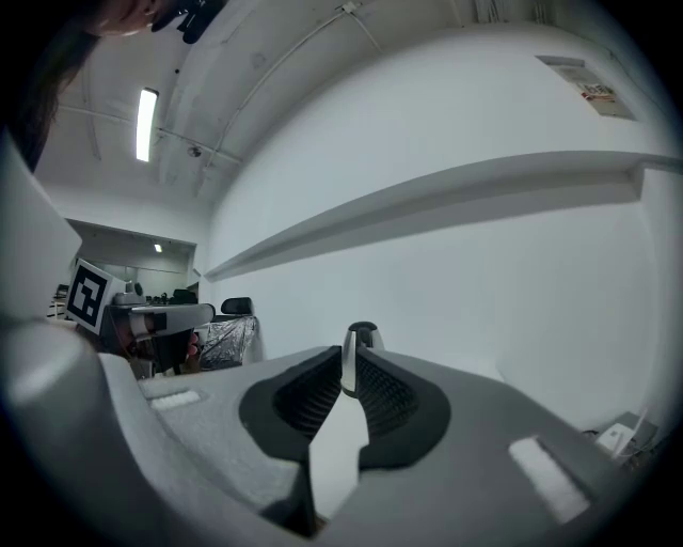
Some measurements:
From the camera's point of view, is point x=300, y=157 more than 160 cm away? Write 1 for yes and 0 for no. 0
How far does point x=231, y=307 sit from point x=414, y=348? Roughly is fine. About 135 cm apart.
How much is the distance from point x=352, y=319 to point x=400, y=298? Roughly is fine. I'd say 22 cm.
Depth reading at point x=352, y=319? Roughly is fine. Estimated at 65 cm.
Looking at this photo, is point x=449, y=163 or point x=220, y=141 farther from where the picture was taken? Point x=220, y=141 is further.
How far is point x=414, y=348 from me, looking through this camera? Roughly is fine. 49 cm, roughly.
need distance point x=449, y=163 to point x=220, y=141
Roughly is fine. approx 222 cm
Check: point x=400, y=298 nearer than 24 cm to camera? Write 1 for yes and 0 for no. 0
